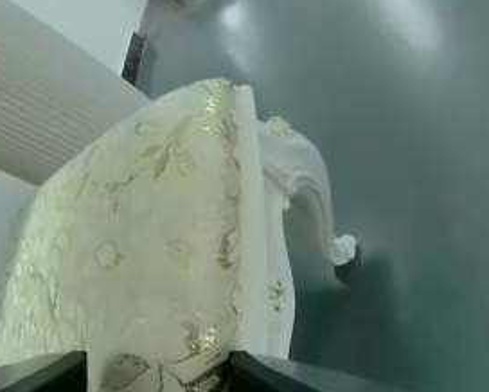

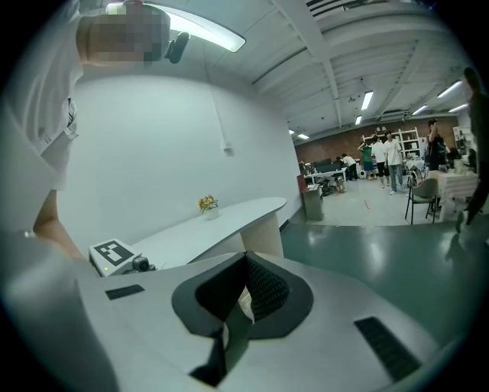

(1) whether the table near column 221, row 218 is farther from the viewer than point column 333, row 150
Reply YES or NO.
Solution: NO
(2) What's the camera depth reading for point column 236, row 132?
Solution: 123 centimetres
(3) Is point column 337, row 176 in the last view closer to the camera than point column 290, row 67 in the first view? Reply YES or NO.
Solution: NO
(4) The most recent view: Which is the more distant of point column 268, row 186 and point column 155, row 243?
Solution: point column 268, row 186
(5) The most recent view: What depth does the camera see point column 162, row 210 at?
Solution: 69 centimetres
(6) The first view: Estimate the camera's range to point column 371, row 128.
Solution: 50 centimetres
